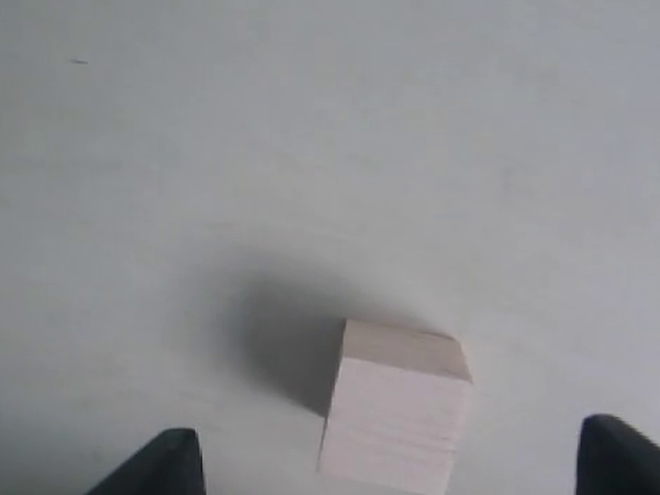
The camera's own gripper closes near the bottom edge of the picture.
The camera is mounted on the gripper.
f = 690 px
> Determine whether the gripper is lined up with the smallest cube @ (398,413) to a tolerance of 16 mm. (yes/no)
No.
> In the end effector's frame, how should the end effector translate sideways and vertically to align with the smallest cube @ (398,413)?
Right 5 mm; down 36 mm.
